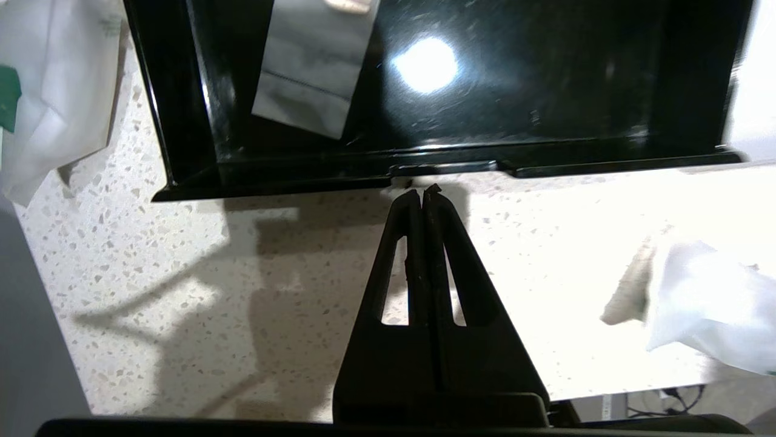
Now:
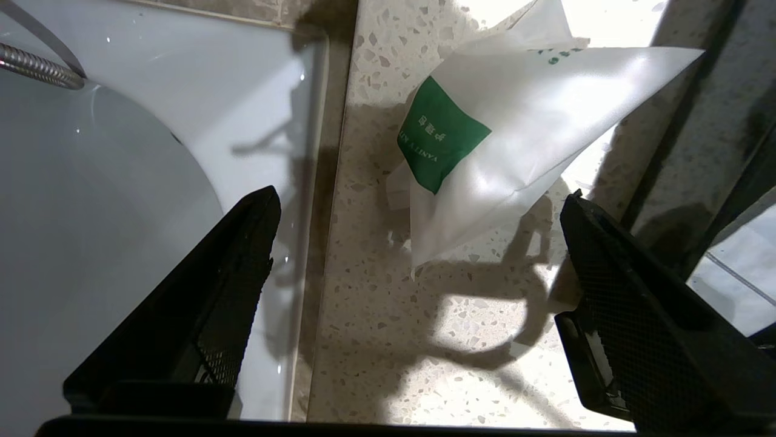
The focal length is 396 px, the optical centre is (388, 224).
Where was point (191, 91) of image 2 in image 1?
out of view
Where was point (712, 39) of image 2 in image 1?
out of view
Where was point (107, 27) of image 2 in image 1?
out of view
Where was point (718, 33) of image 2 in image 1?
out of view
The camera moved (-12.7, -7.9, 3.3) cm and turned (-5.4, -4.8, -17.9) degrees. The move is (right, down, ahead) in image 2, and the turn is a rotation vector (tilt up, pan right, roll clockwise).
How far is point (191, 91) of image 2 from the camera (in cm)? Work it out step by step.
Match in image 1: out of view, so can't triangulate
Estimated depth ≈ 38.5 cm
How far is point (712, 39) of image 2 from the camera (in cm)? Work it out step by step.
Match in image 1: out of view, so can't triangulate
Estimated depth ≈ 12.2 cm
